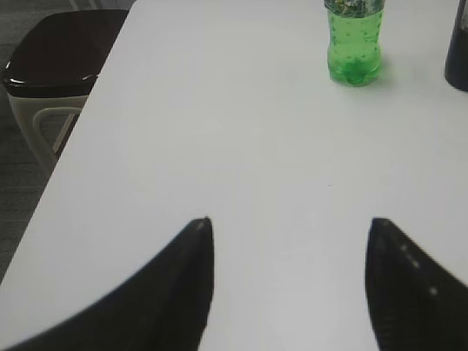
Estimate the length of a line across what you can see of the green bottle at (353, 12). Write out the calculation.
Real size ≈ 5.0 cm
Edges: (328, 12), (381, 13)
Size in pixels = √((381 - 328)² + (13 - 12)²) = 53 px
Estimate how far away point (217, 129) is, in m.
0.425
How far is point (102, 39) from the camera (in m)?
0.788
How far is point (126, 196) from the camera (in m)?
0.379
